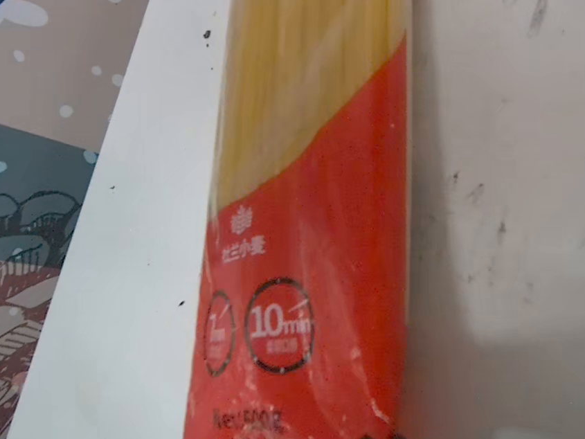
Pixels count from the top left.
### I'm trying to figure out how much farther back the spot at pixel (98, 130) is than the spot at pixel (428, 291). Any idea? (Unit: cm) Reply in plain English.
The spot at pixel (98, 130) is 27.9 cm farther back.

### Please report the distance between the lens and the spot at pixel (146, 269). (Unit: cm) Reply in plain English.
Somewhere near 24.4 cm.

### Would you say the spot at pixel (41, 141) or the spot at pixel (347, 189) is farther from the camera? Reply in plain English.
The spot at pixel (41, 141), by depth.

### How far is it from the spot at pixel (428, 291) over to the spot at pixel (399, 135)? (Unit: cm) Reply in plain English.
Looks like 3.8 cm.

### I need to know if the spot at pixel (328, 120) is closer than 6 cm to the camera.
no

